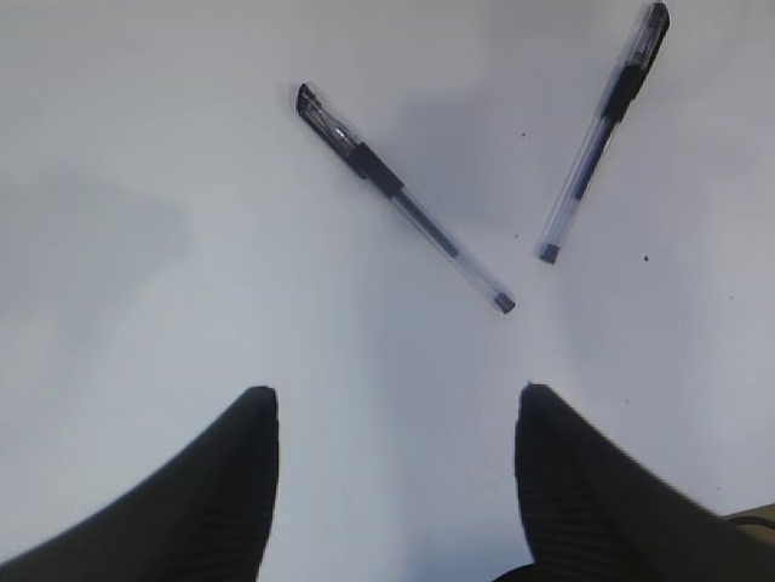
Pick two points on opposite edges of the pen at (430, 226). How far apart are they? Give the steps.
True size: about 15.1 cm
Edge pixels: (298, 94), (512, 308)
Size in pixels = sqrt((512 - 298)^2 + (308 - 94)^2) = 303 px
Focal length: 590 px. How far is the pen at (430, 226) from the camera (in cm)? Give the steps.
Depth = focal length * true size / size in pixels = 590 * 15.1 / 303 = 29.4 cm
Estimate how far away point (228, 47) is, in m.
0.290
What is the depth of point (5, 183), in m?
0.275
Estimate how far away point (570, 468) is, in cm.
8.9
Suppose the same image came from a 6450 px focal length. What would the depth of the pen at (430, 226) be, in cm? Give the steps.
Depth = focal length * true size / size in pixels = 6450 * 15.1 / 303 = 321.4 cm
